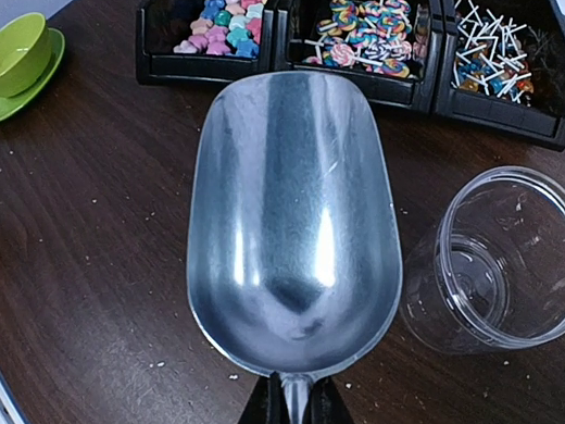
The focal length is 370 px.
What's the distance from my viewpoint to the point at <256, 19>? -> 32.7 cm
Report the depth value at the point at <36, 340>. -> 23.5 cm
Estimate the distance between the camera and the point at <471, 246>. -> 23.8 cm
